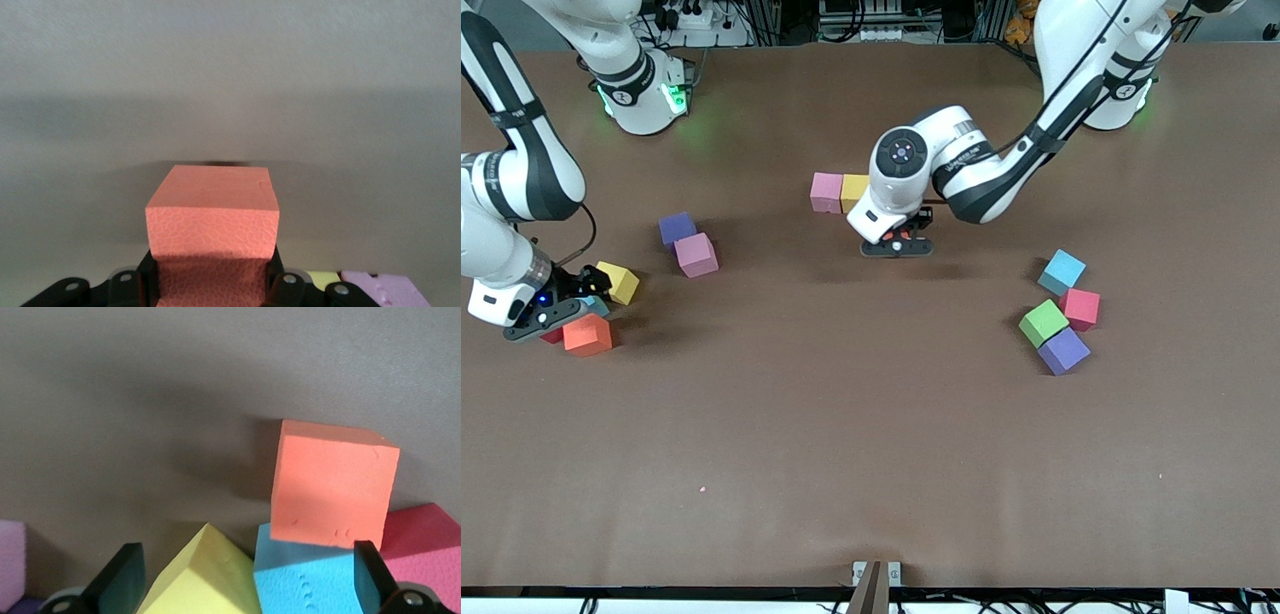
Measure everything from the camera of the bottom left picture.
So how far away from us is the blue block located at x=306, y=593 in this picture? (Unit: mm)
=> 197 mm
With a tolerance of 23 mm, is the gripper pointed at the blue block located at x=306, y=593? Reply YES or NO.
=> NO
